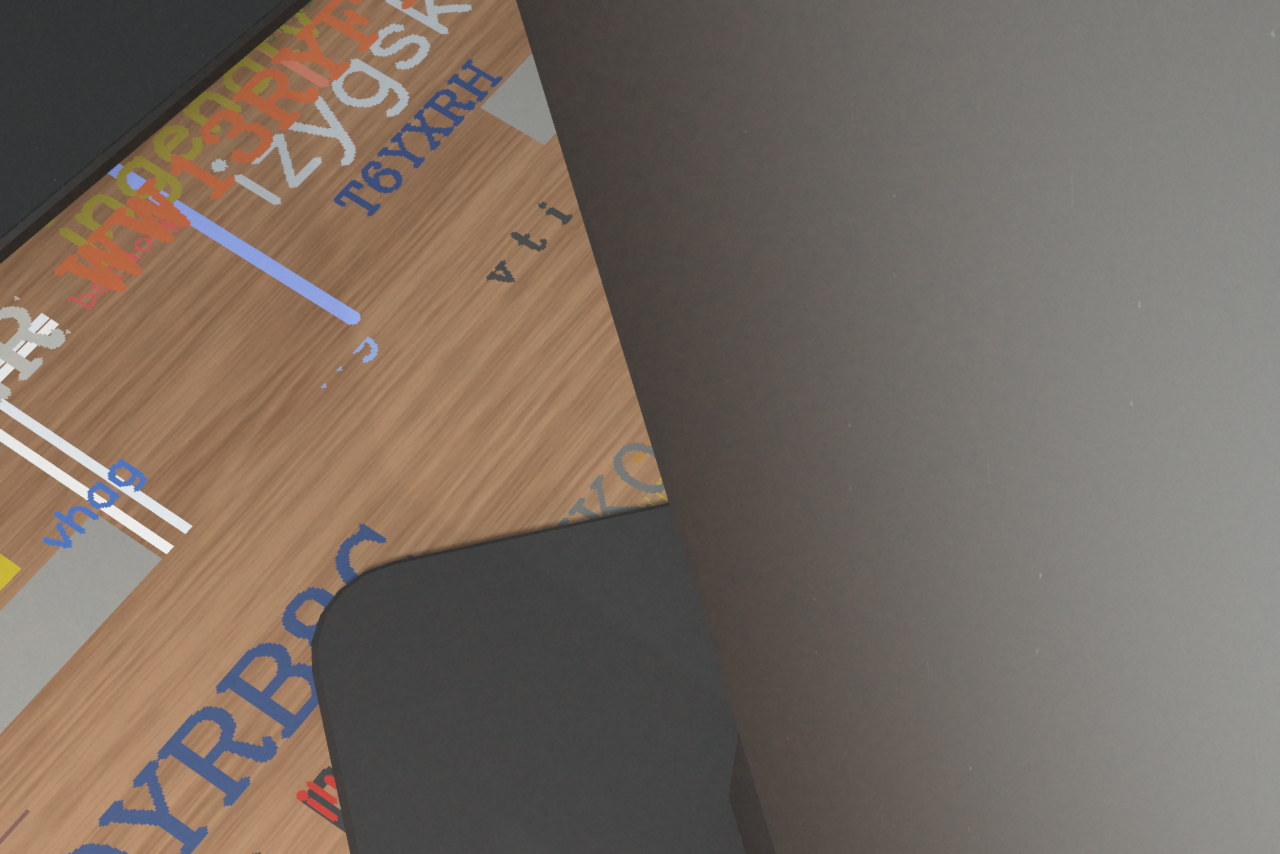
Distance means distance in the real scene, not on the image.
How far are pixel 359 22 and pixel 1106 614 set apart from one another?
0.500 metres

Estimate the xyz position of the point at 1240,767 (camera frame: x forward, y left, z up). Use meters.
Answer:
(0.228, -0.056, -0.032)

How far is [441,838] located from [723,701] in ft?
0.251

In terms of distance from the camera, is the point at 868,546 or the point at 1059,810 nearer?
the point at 1059,810

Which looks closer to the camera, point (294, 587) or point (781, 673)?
point (781, 673)

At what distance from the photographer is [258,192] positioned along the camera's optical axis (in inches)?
26.97

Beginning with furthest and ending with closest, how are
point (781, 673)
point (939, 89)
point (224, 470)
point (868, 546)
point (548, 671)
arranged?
point (224, 470), point (548, 671), point (781, 673), point (868, 546), point (939, 89)

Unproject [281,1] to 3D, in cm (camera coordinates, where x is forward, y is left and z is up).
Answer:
(71.1, 10.5, 12.4)

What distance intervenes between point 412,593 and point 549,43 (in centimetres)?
14.5

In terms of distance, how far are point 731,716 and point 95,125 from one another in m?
0.251

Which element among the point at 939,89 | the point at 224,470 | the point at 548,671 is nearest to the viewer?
the point at 939,89

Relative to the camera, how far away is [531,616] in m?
0.607

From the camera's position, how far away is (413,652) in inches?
23.67

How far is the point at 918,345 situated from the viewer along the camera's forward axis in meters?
0.306

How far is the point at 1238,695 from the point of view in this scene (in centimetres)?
22.5

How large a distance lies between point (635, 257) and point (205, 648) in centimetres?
18.0

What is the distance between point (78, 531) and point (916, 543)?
35.2cm

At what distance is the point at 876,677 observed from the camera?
1.197 feet

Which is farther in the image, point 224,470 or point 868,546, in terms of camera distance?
point 224,470

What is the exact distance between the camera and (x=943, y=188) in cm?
28.2

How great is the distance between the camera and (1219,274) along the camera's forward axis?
209 millimetres

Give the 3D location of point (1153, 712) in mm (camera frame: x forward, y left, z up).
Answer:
(248, -52, -29)

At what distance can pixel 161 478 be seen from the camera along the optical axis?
636mm
